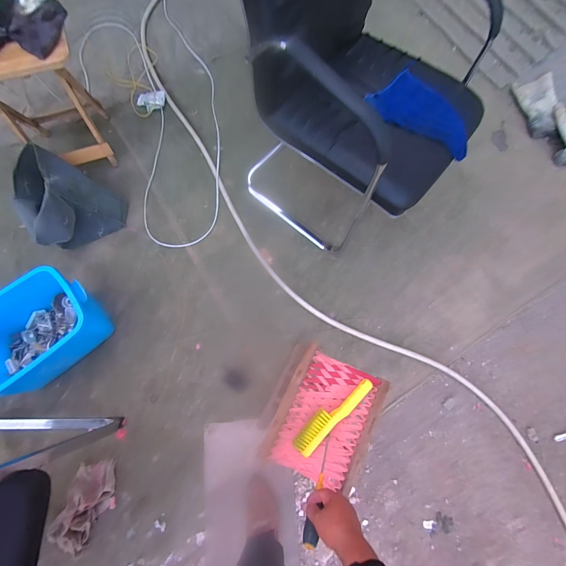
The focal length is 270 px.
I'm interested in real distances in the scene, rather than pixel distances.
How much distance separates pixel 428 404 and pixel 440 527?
367 millimetres

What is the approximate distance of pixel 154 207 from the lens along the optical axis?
1.153 meters

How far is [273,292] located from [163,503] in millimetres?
772

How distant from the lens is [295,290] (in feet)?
3.670

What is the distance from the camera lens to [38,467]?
0.599m

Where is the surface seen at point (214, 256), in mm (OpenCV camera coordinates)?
(-277, -108, 1104)

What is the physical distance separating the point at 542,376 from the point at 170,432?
1363 mm

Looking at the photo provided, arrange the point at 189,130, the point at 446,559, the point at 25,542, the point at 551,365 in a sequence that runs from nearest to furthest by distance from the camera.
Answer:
the point at 25,542 < the point at 446,559 < the point at 551,365 < the point at 189,130

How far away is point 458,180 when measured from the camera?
1.221 meters

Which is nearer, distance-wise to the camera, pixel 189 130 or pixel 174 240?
pixel 174 240

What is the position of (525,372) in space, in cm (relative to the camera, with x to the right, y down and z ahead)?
(91.1, 33.5, 103.3)

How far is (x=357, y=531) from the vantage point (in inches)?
18.14

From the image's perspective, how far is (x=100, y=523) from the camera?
0.856m

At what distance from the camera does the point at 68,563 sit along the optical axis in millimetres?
826

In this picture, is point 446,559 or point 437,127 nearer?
point 437,127

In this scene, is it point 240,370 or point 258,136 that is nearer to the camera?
point 240,370

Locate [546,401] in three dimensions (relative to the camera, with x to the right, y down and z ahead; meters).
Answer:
(0.962, 0.432, 1.000)

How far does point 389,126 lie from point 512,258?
0.798 metres

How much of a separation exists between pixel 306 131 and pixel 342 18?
0.320 metres

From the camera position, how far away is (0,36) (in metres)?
0.716

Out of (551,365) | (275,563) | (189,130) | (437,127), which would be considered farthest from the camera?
(189,130)

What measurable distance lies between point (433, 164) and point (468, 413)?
33.82 inches

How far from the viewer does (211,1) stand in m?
1.423
